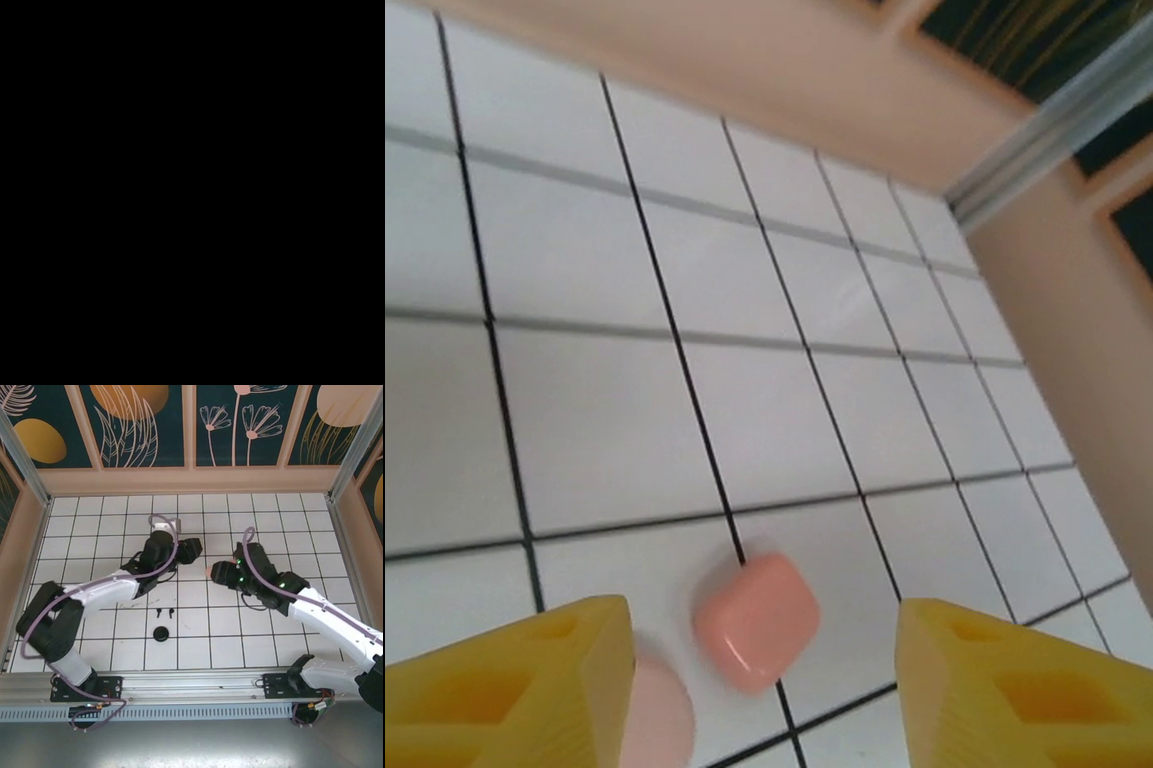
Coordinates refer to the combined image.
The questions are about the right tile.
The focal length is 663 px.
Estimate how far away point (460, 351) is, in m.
0.28
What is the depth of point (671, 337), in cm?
35.4
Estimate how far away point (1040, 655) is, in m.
0.07
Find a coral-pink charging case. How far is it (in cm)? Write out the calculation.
Position in the image: (756, 618)
Endpoints: (709, 662), (807, 585)
Span in pixels = √((807 − 709)² + (662 − 585)²) = 125 px
Real span ≈ 5.6 cm
Depth = focal length × real span ÷ span in pixels = 663 × 5.6 ÷ 125 = 29.7 cm
